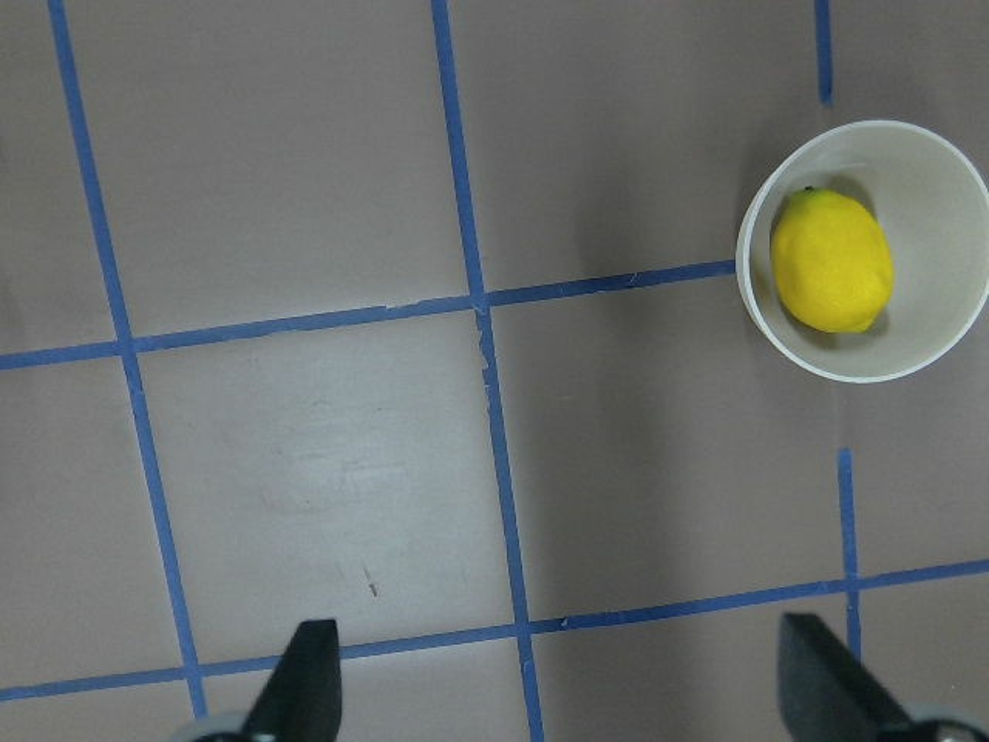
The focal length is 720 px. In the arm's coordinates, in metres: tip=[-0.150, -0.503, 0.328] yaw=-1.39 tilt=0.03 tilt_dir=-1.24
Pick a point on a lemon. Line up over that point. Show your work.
Lemon: at (832, 263)
Going straight down, the gripper lands at: (505, 404)
Error right in the image ~ 0.194 m
Error up in the image ~ 0.090 m
Image right, in the arm's axes = (cos(yaw), sin(yaw)) = (cos(-1.39), sin(-1.39)) = (0.180, -0.984)
Image up, in the arm's axes = (-sin(yaw), cos(yaw)) = (0.984, 0.180)
Move = error right * image right + error up * image up = 0.194 * (0.180, -0.984) + 0.090 * (0.984, 0.180) = (0.123, -0.175) m
Target = tip + move = (-0.150, -0.503) + (0.123, -0.175) = (-0.027, -0.678) m
Length of the move = sqrt(0.123**2 + (-0.175)**2) = 0.214 m
Lined up before the move (within 0.02 m)? 0.214 >= 0.02, so no
